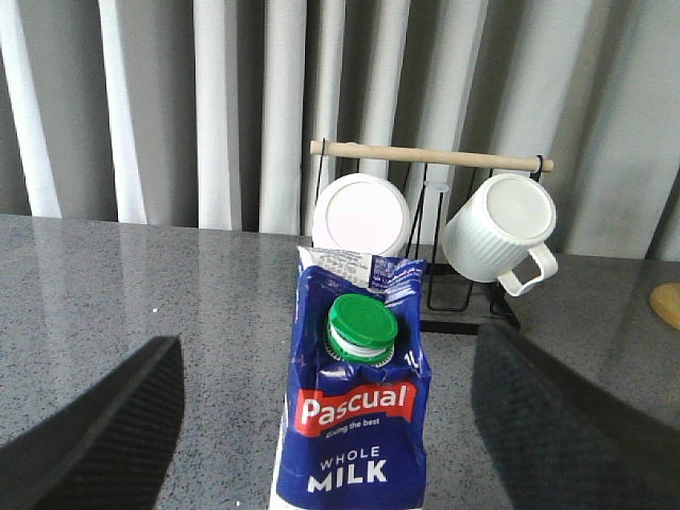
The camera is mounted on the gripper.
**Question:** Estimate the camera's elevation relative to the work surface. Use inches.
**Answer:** 12.7 inches

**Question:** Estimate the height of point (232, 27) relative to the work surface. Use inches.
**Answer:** 10.1 inches

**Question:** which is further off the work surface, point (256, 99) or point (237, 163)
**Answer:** point (256, 99)

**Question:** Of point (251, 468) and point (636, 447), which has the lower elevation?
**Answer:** point (251, 468)

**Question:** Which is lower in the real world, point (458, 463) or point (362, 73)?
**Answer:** point (458, 463)

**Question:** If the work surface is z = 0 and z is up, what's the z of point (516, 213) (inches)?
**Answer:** 5.7 inches

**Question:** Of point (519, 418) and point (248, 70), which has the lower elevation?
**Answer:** point (248, 70)

